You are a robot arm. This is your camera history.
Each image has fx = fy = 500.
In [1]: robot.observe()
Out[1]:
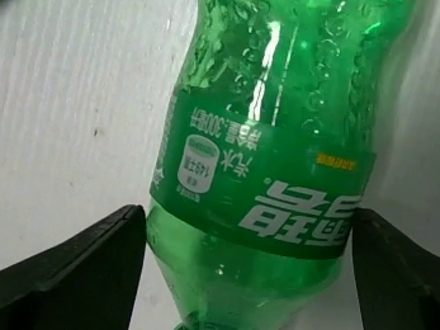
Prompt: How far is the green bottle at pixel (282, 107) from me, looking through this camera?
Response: Roughly 121 mm from the viewpoint.

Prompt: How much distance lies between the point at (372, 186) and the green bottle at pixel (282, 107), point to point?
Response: Around 68 mm, point to point.

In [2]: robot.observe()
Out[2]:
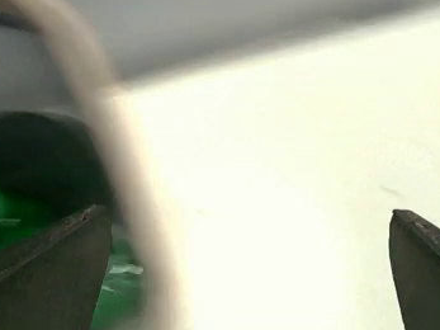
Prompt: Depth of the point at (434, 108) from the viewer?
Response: The point at (434, 108) sits about 586 mm away.

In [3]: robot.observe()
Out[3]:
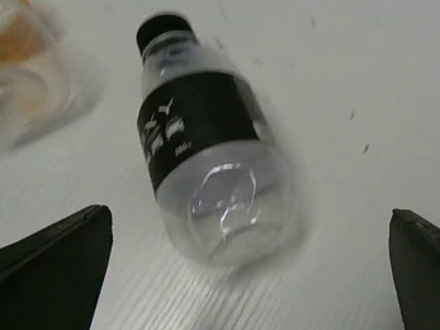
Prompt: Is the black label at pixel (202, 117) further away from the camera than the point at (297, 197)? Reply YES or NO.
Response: NO

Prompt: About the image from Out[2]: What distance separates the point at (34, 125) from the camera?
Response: Roughly 345 mm.

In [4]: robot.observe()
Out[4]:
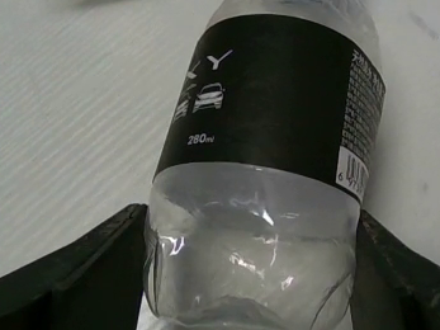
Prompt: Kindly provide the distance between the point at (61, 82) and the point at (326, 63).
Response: That's roughly 119 mm.

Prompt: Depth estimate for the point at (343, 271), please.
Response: Its depth is about 114 mm.

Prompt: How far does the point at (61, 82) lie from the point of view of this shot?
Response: 203 mm, roughly.

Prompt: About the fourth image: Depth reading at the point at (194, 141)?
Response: 123 mm.

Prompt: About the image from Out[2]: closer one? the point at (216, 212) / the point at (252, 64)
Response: The point at (216, 212), it seems.

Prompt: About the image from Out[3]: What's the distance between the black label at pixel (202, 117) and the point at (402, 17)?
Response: That's roughly 166 mm.

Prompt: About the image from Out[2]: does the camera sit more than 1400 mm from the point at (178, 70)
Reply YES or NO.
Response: NO

